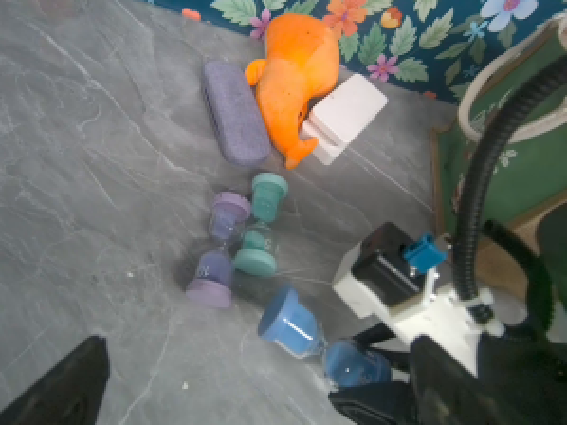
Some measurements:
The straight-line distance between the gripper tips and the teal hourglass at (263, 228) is 23.6 centimetres.
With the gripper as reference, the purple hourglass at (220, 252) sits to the left.
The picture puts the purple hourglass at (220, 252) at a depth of 30.3 centimetres.
